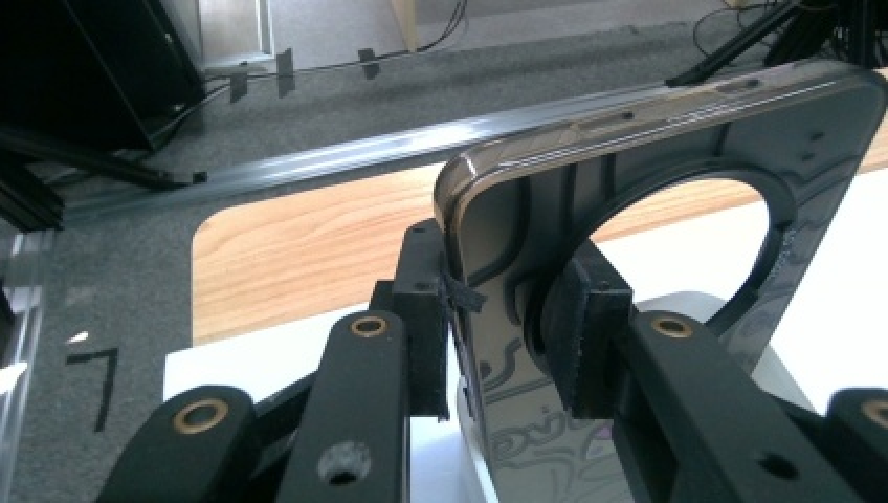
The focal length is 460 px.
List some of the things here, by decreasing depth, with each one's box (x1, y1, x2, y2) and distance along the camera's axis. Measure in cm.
- aluminum rail: [65, 84, 668, 222]; 117.9 cm
- aluminum rail: [0, 231, 54, 501]; 104.1 cm

